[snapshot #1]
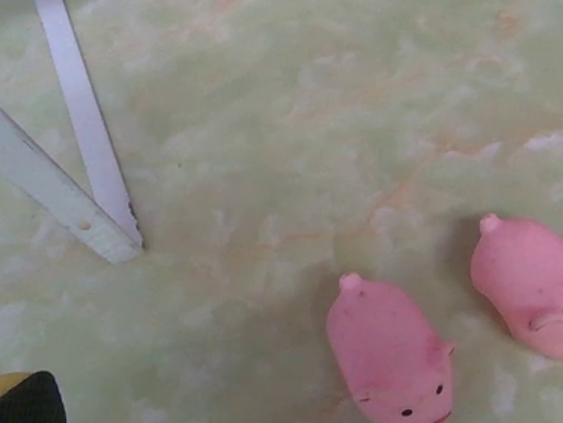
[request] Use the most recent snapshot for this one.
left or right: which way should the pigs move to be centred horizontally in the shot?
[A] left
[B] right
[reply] [A] left
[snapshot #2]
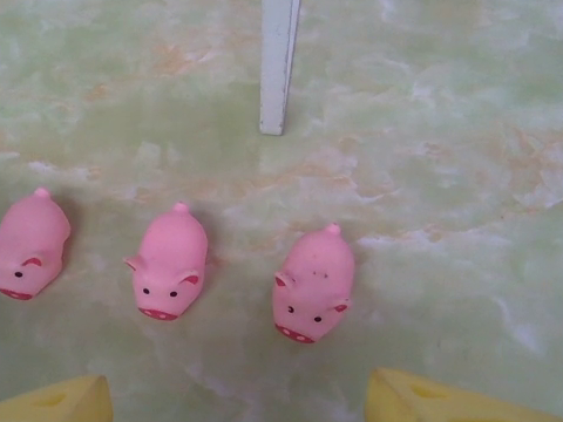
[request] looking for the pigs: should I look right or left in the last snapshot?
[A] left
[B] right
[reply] [A] left
